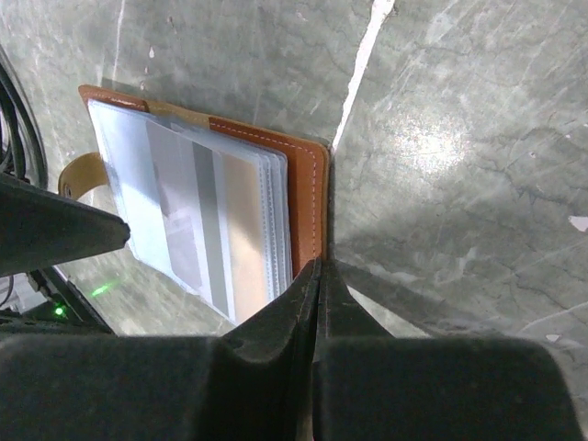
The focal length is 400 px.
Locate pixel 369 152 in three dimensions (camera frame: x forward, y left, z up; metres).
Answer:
(0.120, -0.023, 0.021)

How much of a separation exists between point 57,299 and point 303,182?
43.0cm

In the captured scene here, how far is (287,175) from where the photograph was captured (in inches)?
5.72

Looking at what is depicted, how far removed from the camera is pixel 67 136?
286 millimetres

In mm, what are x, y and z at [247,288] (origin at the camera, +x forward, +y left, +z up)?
(177, 20, -30)

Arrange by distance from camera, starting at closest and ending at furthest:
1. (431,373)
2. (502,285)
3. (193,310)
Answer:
(431,373)
(502,285)
(193,310)

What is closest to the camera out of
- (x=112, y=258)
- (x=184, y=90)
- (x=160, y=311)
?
(x=184, y=90)

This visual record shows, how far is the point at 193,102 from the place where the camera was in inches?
6.76

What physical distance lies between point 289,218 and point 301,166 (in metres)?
0.02

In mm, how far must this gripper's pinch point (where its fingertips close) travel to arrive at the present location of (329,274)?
24

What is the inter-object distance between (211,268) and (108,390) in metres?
0.16

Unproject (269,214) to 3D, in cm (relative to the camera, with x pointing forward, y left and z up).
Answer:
(14.8, 0.9, 0.2)

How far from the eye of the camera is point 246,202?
0.498 ft

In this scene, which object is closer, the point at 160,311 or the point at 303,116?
the point at 303,116

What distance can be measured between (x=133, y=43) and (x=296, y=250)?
0.391 ft

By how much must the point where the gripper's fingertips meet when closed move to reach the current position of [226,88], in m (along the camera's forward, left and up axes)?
(0.005, 0.036, 0.068)

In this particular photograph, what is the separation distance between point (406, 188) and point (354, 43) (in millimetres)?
44

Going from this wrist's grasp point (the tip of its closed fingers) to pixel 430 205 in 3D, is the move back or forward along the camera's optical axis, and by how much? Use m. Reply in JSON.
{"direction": "back", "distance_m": 0.037}

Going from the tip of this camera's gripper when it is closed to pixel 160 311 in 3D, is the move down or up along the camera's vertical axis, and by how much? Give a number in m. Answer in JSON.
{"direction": "down", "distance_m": 0.049}

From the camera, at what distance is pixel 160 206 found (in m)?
0.21

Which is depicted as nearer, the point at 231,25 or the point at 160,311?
the point at 231,25

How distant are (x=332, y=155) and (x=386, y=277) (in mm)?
45

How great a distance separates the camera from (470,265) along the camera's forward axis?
0.365 ft

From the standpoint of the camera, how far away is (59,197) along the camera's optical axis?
18.6 centimetres

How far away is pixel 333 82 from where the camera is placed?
0.391 ft

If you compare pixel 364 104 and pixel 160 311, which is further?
pixel 160 311

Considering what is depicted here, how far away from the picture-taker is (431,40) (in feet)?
0.31
